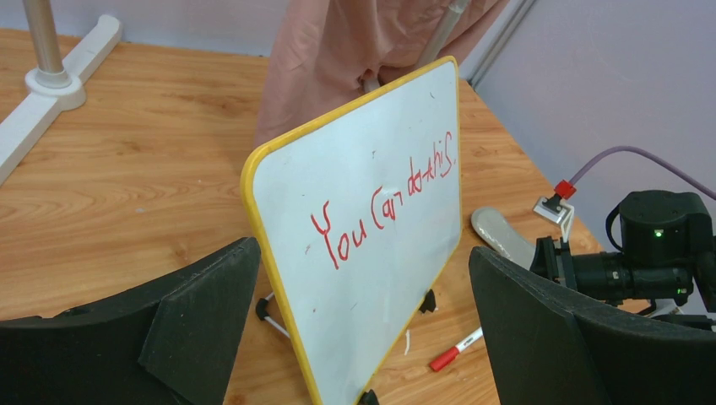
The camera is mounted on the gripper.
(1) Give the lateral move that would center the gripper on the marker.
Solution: Right by 9.7 cm.
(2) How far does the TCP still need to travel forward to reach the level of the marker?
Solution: 6.2 cm.
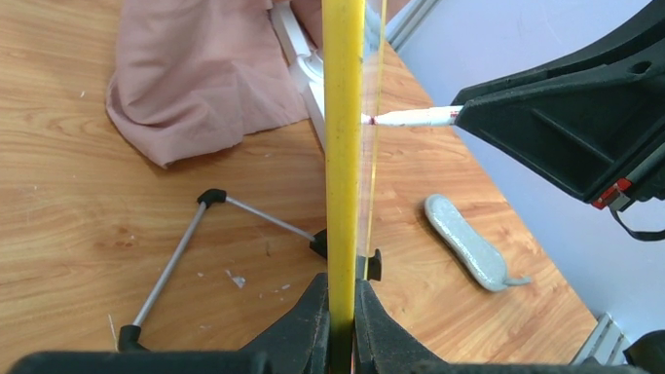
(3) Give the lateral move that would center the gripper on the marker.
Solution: Right by 4.7 cm.
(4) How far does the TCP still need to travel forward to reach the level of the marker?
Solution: 10.2 cm.
